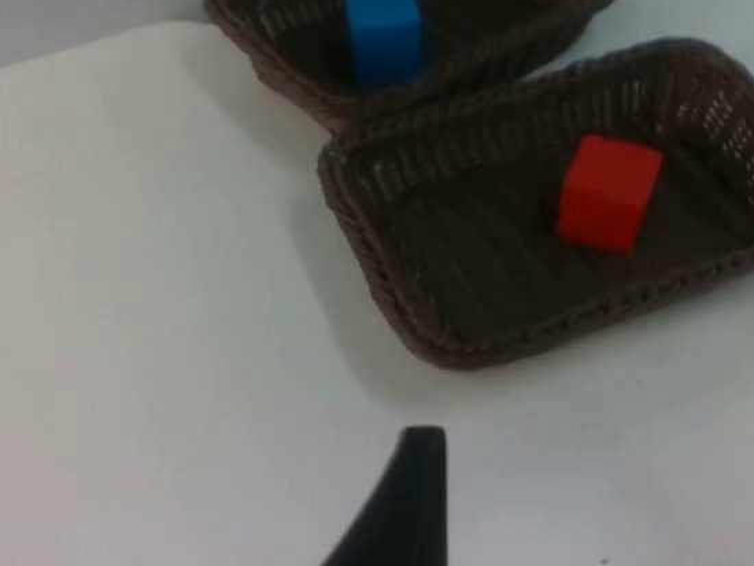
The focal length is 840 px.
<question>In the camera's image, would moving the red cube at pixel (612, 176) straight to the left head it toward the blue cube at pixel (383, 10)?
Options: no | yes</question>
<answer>yes</answer>
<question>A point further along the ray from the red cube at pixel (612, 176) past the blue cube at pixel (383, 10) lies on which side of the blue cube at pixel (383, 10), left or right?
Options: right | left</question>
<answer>left</answer>
